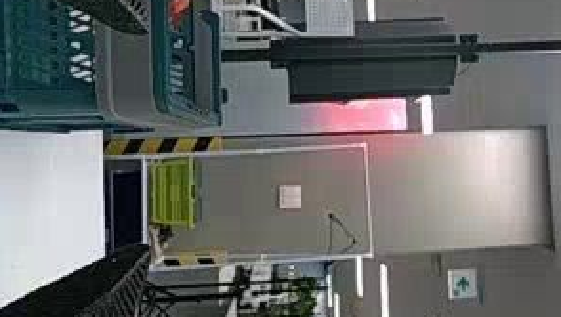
(1) How far into the scene is the basket at (109, 90), counting from the camera (m)? Leave out the unit.
Solution: 0.36
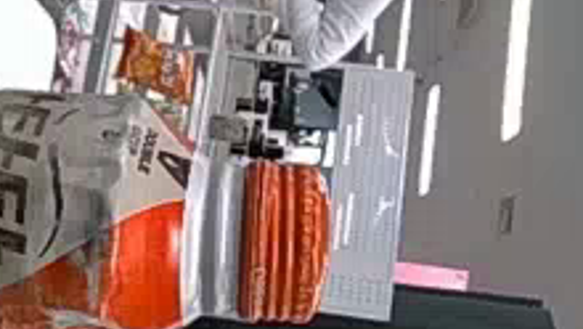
(2) How far into the scene is the orange-labelled bottle at (94, 232), counting from the camera (m)? Leave out the unit.
Solution: 0.11
